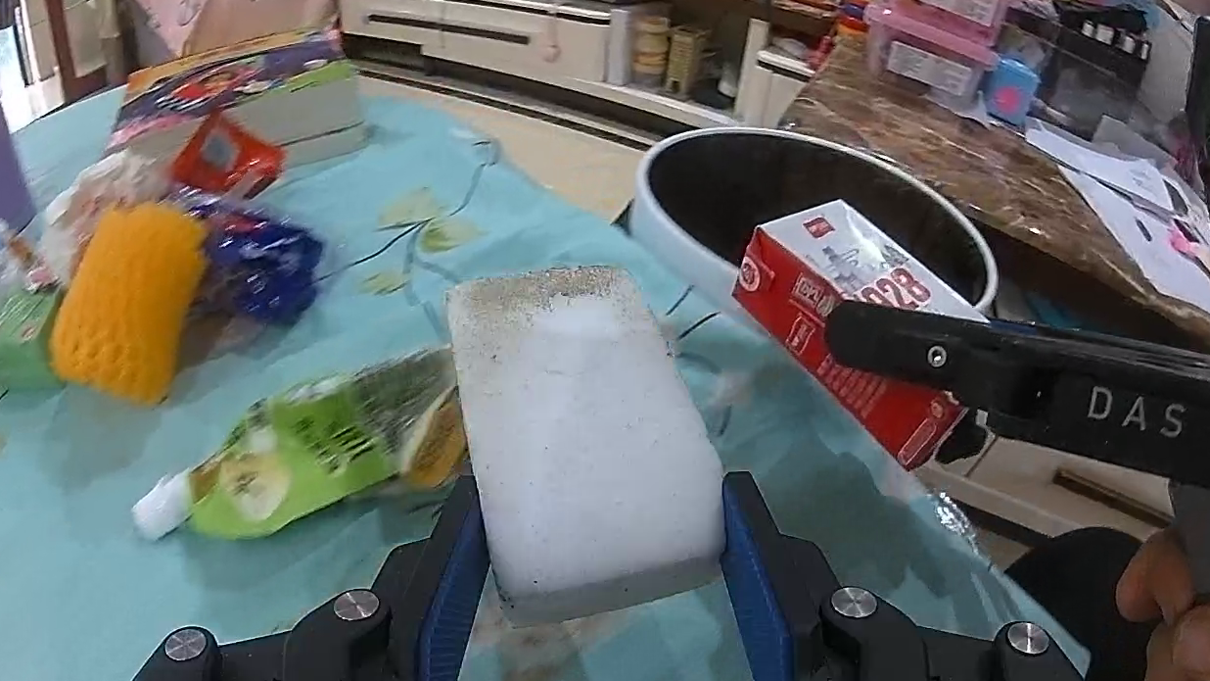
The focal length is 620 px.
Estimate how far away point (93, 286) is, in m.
0.17
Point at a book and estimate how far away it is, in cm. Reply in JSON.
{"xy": [289, 87], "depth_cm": 35.4}
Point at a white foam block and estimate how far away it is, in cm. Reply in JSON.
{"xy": [593, 459], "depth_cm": 12.2}
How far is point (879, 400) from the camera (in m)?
0.17
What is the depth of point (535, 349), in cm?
14.0
